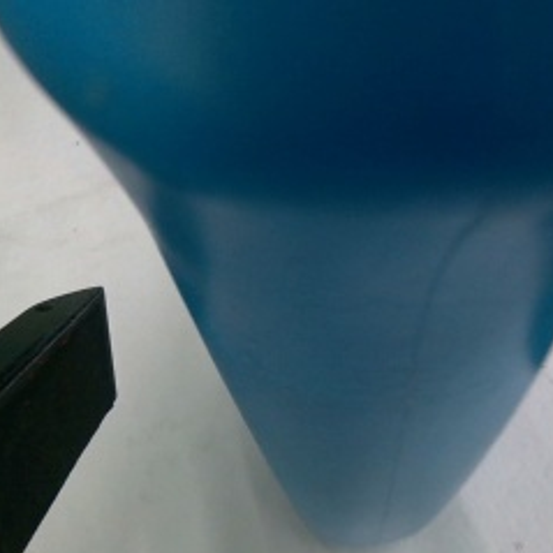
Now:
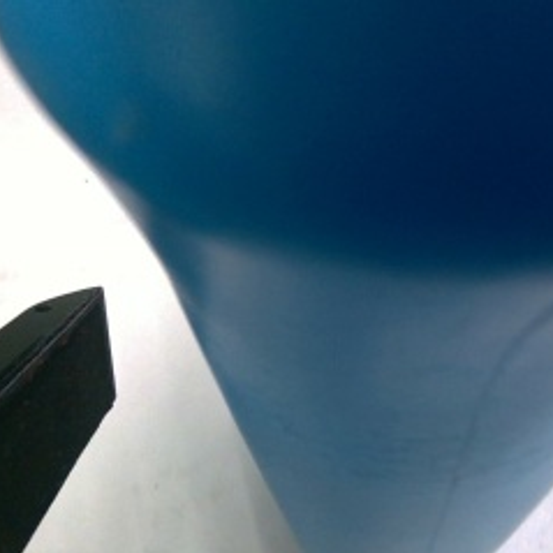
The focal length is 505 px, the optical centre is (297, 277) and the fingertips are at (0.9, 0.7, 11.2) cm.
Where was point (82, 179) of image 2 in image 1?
[72, 142]
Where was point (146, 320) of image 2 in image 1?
[135, 276]
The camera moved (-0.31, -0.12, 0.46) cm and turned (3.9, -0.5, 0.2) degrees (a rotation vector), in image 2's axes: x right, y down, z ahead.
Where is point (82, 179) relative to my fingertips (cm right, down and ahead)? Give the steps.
In image 1: (72, 142)
Lens distortion: small
With the camera's turn undone = (72, 142) rotated by (-3.9, 0.5, -0.2) degrees = (80, 179)
Shift in x = 80 - 82 = -2 px, too small to triangulate
Depth ≈ 25.3 cm
Right of the camera = (x - centre x) · depth / focal length = (82 - 297) · 25.3 / 505 = -10.8 cm
Down from the camera = (y - centre y) · depth / focal length = (179 - 277) · 25.3 / 505 = -4.9 cm
From the fingertips = (right, down, depth) - fingertips = (-10.8, -4.9, 25.3) - (0.9, 0.7, 11.2) = (-11.7, -5.6, 14.1) cm
Between the fingers? no
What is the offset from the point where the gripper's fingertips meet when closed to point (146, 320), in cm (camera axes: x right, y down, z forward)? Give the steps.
In image 1: (135, 276)
Lens distortion: small
With the camera's turn undone = (135, 276) rotated by (-3.9, 0.5, -0.2) degrees = (140, 311)
Shift in y = 311 - 320 = -9 px, too small to triangulate
Depth ≈ 20.0 cm
Right of the camera = (x - centre x) · depth / focal length = (146 - 297) · 20.0 / 505 = -6.0 cm
Down from the camera = (y - centre y) · depth / focal length = (320 - 277) · 20.0 / 505 = 1.7 cm
From the fingertips = (right, down, depth) - fingertips = (-6.0, 1.7, 20.0) - (0.9, 0.7, 11.2) = (-6.9, 1.0, 8.8) cm
Between the fingers? no
